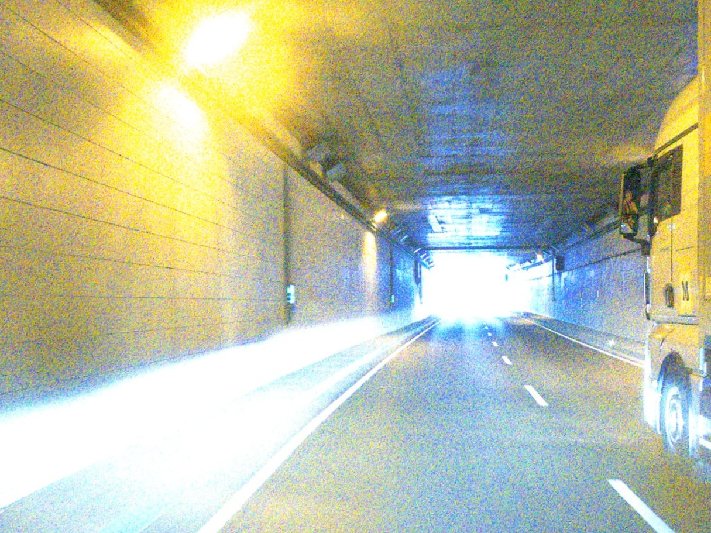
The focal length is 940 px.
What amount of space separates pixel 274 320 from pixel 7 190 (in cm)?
962

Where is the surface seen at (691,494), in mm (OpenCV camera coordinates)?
(2673, 1730, 7284)

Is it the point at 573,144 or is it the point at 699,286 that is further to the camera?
the point at 573,144

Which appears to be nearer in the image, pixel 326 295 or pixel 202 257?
pixel 202 257

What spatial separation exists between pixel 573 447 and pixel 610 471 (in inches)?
49.9

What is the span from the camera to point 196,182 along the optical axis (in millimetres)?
11032

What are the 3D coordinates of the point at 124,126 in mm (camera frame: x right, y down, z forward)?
(-2017, -1177, 8558)

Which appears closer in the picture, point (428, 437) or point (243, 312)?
point (428, 437)

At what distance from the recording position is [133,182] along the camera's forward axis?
346 inches

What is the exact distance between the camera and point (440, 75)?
45.4 ft

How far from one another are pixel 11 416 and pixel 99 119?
8.84 feet

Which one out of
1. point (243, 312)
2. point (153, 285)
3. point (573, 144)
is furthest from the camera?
point (573, 144)

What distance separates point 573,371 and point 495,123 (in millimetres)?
5564

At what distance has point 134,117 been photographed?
8.81m

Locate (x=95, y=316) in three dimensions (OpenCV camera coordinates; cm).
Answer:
(-205, 38, 768)

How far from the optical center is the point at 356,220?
28846 millimetres

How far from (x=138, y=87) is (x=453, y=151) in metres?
12.8

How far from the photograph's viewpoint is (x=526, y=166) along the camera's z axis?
77.3ft

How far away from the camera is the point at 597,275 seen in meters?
39.4

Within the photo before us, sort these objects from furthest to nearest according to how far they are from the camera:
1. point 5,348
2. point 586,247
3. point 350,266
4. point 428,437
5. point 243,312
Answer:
1. point 586,247
2. point 350,266
3. point 243,312
4. point 428,437
5. point 5,348

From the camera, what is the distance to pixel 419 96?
15.4 meters

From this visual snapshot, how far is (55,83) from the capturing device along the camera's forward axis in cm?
709

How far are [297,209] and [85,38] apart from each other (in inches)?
419
